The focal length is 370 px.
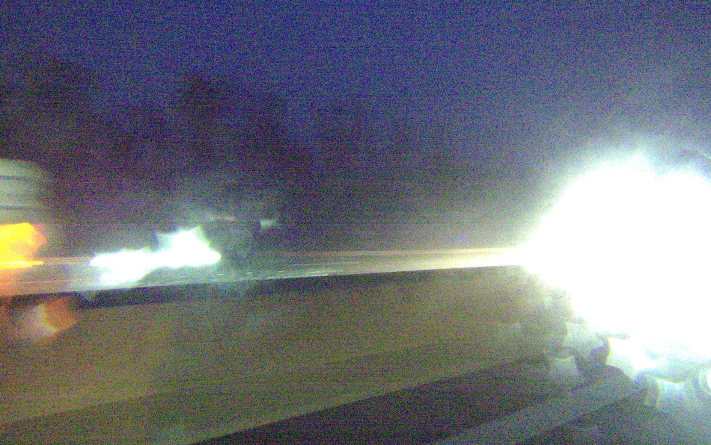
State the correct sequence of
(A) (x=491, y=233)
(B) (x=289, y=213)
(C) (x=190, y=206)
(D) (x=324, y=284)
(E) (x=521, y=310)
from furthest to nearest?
(B) (x=289, y=213) > (C) (x=190, y=206) > (A) (x=491, y=233) > (E) (x=521, y=310) > (D) (x=324, y=284)

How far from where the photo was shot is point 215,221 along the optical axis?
4483 centimetres

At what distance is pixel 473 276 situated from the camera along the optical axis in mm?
4283

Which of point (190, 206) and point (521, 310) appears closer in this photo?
point (521, 310)

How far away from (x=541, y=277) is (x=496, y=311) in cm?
105

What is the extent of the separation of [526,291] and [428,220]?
67.2 meters

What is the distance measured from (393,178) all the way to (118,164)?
146ft

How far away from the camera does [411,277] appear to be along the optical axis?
441 centimetres

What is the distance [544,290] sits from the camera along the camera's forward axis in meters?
4.91

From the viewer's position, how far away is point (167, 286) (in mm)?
4254

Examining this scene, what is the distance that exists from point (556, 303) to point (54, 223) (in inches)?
574

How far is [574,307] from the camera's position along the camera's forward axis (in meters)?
5.24

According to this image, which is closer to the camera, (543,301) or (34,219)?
(543,301)

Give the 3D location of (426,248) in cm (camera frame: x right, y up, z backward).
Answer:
(536, -186, -2787)

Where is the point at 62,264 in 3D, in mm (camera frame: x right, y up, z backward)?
(-9852, -1352, -12507)

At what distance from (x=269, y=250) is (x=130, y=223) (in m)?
35.4

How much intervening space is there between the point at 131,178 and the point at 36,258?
29174 millimetres

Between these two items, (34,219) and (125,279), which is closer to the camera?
(125,279)

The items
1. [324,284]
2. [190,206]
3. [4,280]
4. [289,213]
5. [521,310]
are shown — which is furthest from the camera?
[289,213]

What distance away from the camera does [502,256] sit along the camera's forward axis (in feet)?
24.1

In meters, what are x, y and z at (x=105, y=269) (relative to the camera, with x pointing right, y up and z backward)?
(-11.88, -2.14, -17.67)

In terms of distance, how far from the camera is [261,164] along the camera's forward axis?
48.5 m

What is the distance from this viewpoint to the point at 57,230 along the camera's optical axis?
40.3 feet
